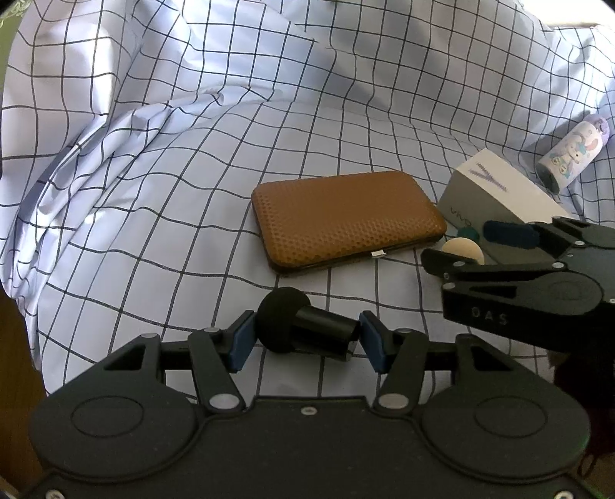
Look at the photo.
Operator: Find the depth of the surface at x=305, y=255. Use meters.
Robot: 0.182 metres
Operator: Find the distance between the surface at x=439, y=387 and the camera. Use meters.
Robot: 0.145 metres
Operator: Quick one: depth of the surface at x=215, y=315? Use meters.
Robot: 0.165 metres
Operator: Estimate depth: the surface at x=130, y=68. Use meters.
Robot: 0.237 metres
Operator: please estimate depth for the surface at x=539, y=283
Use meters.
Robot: 0.102 metres
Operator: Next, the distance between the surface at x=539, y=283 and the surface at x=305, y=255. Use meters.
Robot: 0.137 metres
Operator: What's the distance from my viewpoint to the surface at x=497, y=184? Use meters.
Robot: 0.210 metres
